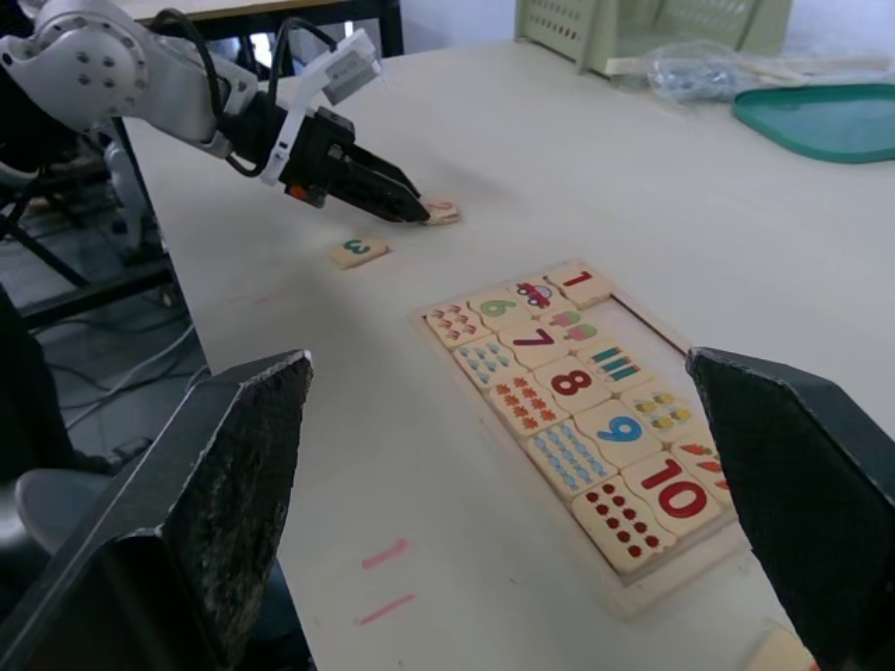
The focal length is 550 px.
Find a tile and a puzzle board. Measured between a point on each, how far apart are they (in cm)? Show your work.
Tile: pixel (620, 523), depth ~ 22.3 cm
Puzzle board: pixel (569, 371), depth ~ 29.0 cm
Difference across the image ~ 5.8 cm
Depth difference = 29.0 - 22.3 = 6.7 cm
Distance = sqrt(difference across the image**2 + depth difference**2) = sqrt(5.8**2 + 6.7**2) = 8.9 cm
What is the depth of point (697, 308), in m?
0.329
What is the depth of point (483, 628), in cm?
19.7
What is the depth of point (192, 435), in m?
0.065
